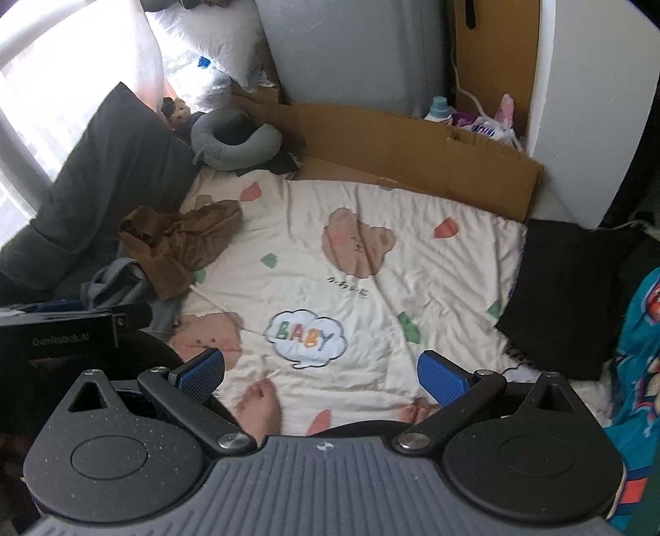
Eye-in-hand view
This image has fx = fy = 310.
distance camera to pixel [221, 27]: 65.0 centimetres
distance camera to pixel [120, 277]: 68.3 centimetres
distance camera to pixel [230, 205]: 86.2 centimetres
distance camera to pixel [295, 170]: 97.0 centimetres
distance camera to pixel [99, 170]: 68.4 centimetres
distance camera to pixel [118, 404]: 6.3 centimetres
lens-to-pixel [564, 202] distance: 56.1 centimetres
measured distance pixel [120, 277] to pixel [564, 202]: 114.0 centimetres
